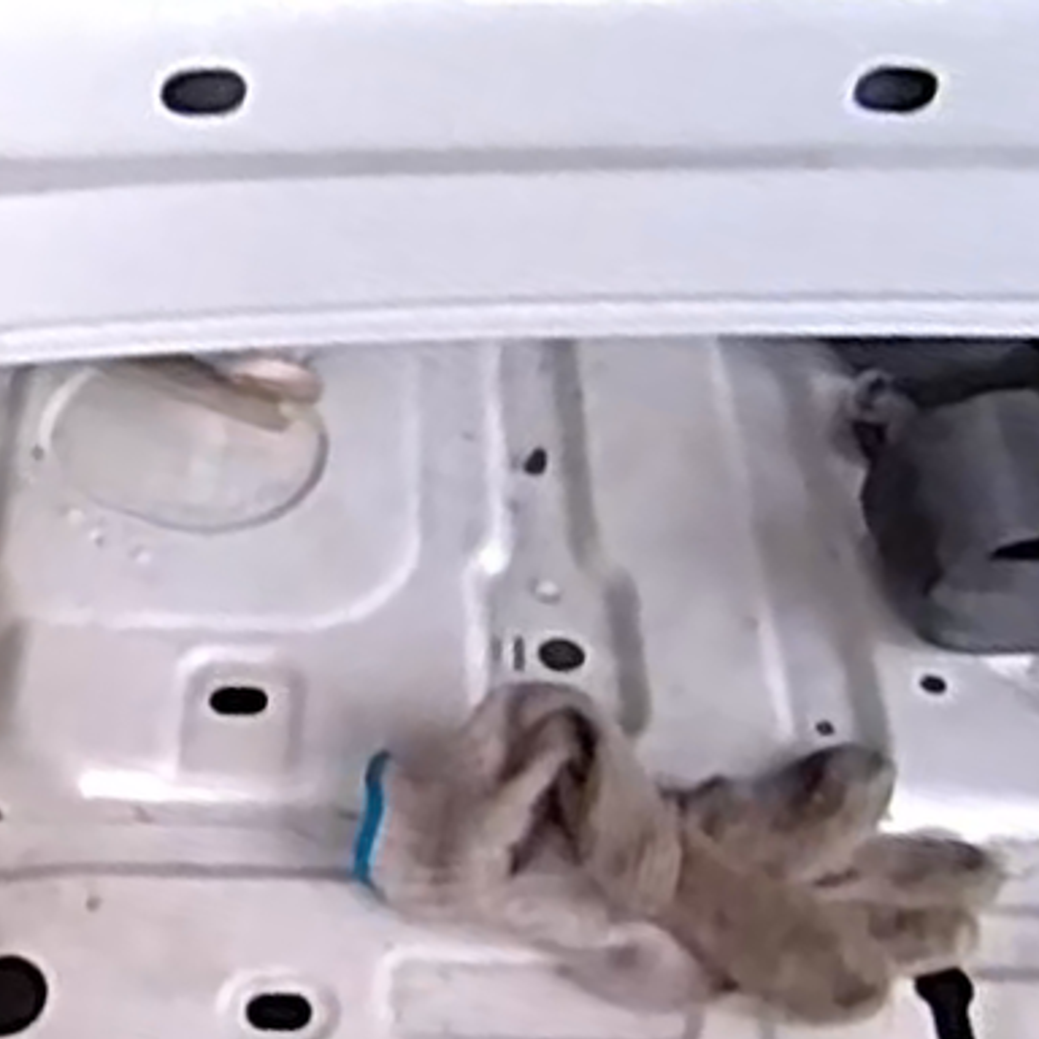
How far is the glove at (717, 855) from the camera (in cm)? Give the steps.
Edges: (365, 769), (994, 895)
Physical size ≈ 16.7 cm
Size in the image = √((994 - 365)² + (895 - 769)²) = 641 px
Focal length ≈ 1950 px
Distance = focal length × physical size / size in the image = 1950 × 16.7 / 641 = 50.8 cm
